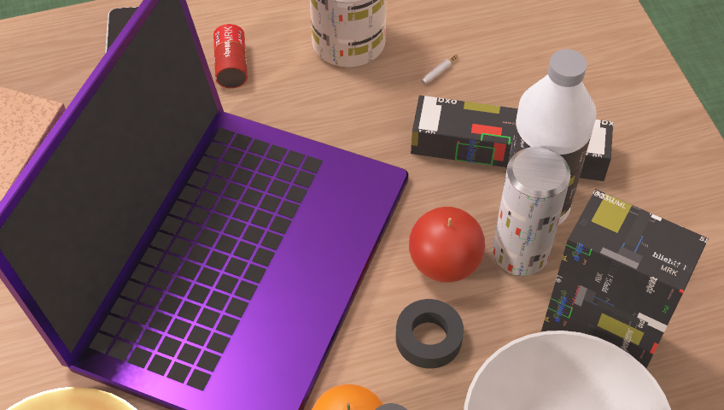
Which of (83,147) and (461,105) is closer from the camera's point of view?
(83,147)

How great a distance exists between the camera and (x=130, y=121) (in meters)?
0.949

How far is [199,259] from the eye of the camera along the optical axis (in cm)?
100.6

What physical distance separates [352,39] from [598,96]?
0.262 metres

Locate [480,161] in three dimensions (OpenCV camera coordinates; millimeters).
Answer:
(117, -43, 1081)

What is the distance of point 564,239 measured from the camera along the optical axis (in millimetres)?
1034

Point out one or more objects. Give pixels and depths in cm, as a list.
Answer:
- plug (438, 70): 114.3 cm
- can (530, 210): 91.9 cm

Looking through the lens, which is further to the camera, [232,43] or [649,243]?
[232,43]

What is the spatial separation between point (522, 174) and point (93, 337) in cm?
39.9

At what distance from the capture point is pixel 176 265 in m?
1.003

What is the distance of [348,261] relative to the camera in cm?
100.6

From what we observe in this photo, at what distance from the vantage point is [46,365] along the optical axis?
0.960 m

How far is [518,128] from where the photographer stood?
0.952 metres

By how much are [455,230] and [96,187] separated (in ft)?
1.020

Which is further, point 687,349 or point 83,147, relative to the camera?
point 687,349

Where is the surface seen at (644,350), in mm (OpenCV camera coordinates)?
(233, 120, 903)

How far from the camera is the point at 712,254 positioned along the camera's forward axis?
1025 millimetres

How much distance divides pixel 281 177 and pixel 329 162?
0.050 m
